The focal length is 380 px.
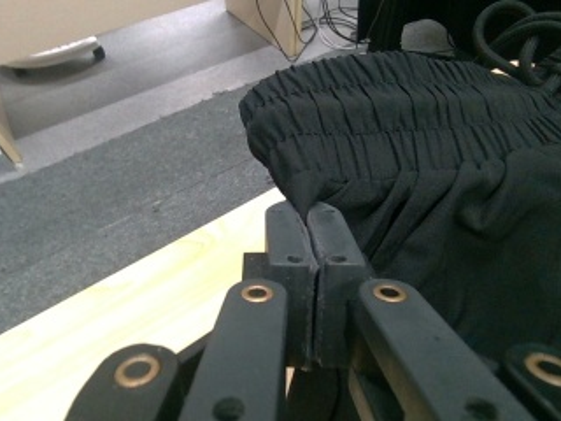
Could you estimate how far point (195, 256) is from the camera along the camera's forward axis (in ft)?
1.11

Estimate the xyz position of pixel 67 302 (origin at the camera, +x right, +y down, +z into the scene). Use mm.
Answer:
(-181, 78, 310)

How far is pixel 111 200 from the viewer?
1.12m

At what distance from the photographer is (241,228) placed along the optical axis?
35.7 centimetres

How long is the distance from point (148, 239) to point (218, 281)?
2.558 ft

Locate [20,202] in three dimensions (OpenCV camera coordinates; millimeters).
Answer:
(-797, -25, 1107)

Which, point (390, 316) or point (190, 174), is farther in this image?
point (190, 174)

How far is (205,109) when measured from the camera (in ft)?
4.51

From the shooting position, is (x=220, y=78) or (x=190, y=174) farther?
(x=220, y=78)

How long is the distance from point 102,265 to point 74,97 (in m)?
0.79

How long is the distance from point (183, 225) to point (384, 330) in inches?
41.30

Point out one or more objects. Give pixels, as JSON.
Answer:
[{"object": "gathered band", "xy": [414, 113]}]

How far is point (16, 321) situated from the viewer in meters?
0.89

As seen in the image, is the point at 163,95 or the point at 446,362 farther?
the point at 163,95

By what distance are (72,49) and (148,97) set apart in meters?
0.39

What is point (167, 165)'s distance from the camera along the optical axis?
1.21m

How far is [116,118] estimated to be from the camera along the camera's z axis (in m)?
1.34

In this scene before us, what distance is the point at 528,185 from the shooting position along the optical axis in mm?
171
